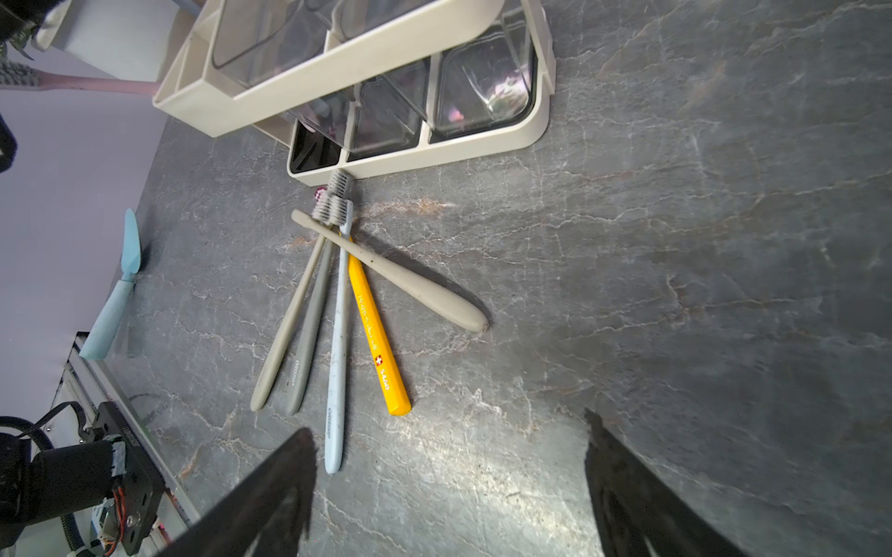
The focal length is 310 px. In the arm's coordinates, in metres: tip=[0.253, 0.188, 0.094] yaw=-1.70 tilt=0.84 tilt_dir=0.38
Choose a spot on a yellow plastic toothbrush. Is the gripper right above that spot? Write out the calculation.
Yellow plastic toothbrush: at (382, 354)
Spot straight below the gripper: (524, 409)
Offset right in the image ≈ -0.090 m
Offset up in the image ≈ 0.025 m
Image right, in the arm's axes = (cos(yaw), sin(yaw)) = (cos(-1.70), sin(-1.70)) = (-0.129, -0.992)
Image up, in the arm's axes = (-sin(yaw), cos(yaw)) = (0.992, -0.129)
Move = offset right * image right + offset up * image up = -0.090 * (-0.129, -0.992) + 0.025 * (0.992, -0.129) = (0.036, 0.086) m
Target = tip + move = (0.253, 0.188) + (0.036, 0.086) = (0.289, 0.274) m
Length of the move = sqrt(0.036^2 + 0.086^2) = 0.093 m
Lined up (within 0.02 m)? 0.093 >= 0.02, so no
